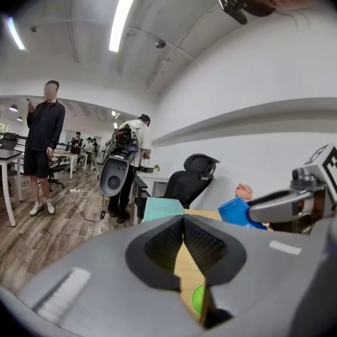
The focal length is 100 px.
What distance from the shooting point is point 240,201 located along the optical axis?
0.131 m

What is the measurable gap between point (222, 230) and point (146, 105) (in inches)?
127.78

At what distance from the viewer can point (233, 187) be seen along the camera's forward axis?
72.5 centimetres

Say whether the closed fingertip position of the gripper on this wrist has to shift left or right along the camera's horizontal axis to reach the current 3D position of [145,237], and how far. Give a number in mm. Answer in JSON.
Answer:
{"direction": "left", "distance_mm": 35}

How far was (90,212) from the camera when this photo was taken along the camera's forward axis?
1.293m

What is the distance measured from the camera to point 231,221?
12.5 centimetres

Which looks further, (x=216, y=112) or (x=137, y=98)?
(x=137, y=98)

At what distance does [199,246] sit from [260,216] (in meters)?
0.105

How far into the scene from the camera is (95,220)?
3.735ft

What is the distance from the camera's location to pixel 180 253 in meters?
0.214

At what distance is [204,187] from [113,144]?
3.698ft

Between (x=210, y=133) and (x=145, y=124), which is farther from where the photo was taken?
(x=145, y=124)

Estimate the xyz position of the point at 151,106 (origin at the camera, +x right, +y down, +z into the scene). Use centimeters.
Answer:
(-54.9, -184.9, 266.6)

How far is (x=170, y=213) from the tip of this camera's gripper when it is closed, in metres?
0.297

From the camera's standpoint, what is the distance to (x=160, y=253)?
0.214 ft

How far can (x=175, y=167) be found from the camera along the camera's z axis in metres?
1.613

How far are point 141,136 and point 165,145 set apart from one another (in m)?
0.929

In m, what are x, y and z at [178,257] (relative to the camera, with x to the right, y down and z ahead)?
(0.021, 0.226, 0.200)

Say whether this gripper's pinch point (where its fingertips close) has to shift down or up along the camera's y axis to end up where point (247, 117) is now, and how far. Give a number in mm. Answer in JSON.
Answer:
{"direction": "up", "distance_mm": 492}

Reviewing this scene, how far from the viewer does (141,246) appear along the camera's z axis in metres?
0.050

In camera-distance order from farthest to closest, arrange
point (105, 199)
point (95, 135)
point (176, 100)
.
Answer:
point (95, 135) → point (105, 199) → point (176, 100)

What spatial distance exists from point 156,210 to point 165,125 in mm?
1796

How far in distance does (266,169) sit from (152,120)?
2911 millimetres

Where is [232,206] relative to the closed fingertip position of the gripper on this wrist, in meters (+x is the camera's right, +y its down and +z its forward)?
(0.081, 0.009, 0.023)

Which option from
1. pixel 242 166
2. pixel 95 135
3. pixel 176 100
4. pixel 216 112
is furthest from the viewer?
pixel 95 135

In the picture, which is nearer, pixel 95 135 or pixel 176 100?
pixel 176 100

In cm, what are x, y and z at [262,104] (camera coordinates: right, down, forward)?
(62.9, -44.5, 42.9)
